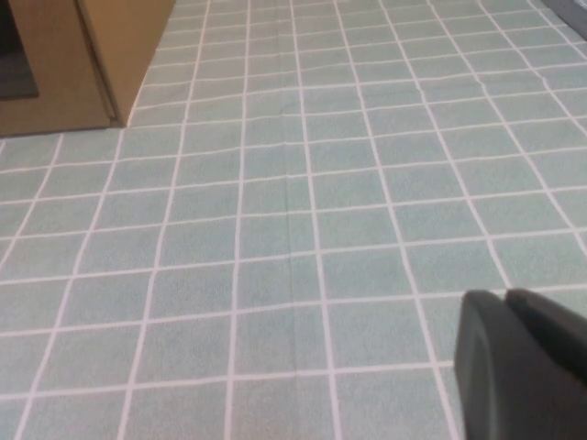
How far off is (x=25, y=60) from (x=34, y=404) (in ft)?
0.85

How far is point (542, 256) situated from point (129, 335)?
0.725 ft

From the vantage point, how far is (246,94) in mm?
471

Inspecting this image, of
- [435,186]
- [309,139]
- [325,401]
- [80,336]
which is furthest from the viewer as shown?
[309,139]

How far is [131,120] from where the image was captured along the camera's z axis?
1.498ft

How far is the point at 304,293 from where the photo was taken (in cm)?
29.4

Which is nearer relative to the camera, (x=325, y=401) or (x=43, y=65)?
(x=325, y=401)

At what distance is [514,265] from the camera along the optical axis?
0.30 metres

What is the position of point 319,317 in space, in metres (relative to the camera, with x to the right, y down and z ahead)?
(0.017, 0.046, 0.281)

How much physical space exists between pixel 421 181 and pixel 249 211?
0.11 meters

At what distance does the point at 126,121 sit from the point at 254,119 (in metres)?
0.10

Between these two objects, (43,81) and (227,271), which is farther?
(43,81)

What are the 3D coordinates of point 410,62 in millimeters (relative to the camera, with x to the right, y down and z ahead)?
(109, -143, 488)

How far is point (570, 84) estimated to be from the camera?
17.07 inches

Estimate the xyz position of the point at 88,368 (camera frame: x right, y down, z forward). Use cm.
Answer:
(-9.6, 6.9, 27.2)

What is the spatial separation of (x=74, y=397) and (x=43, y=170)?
21.1 cm

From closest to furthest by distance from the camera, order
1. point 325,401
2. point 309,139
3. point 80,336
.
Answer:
point 325,401 → point 80,336 → point 309,139

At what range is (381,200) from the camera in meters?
0.35

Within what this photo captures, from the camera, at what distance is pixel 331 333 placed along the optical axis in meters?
0.27

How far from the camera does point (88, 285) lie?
0.32m

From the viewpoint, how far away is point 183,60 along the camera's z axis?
53.7 cm

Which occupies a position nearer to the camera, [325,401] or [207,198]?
[325,401]

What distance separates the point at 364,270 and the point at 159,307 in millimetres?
113
